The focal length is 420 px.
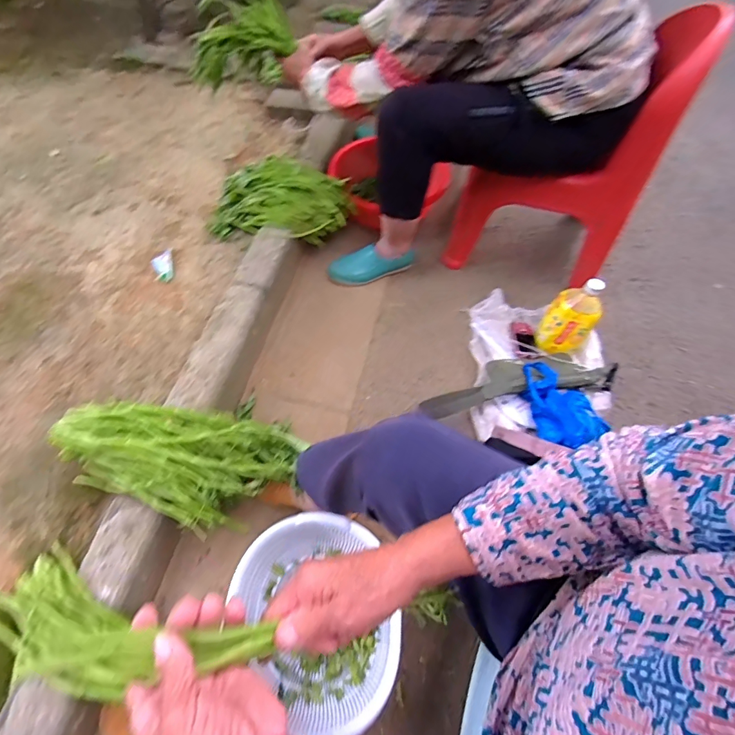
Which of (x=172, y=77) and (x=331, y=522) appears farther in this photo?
(x=172, y=77)

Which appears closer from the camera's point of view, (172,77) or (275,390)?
(275,390)

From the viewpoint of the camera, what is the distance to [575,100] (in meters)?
0.812

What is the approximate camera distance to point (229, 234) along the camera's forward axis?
117.3cm

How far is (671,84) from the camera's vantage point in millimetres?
861

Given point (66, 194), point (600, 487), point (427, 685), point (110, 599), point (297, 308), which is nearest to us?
point (600, 487)

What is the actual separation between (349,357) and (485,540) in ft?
2.638

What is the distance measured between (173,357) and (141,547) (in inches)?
16.59

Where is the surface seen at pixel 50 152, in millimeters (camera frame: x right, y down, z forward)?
(-1063, -717, 1366)

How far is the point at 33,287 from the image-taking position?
1.020 meters

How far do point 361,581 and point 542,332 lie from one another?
0.888m

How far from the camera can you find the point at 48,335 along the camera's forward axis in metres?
0.968

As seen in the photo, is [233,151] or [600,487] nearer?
[600,487]

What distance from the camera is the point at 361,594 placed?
303 mm

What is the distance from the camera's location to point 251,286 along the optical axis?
0.984 meters

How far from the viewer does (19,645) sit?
23.36 inches

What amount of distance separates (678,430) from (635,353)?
92.0 centimetres

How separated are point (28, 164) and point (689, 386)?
2.037 m

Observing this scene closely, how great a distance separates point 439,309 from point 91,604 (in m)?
0.954

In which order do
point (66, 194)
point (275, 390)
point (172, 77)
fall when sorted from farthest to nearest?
point (172, 77) → point (66, 194) → point (275, 390)

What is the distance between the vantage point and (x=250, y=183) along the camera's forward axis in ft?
3.718

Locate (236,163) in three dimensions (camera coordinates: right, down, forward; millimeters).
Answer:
(-448, -694, 1419)

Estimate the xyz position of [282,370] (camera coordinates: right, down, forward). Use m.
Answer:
(-0.212, 0.008, 1.030)
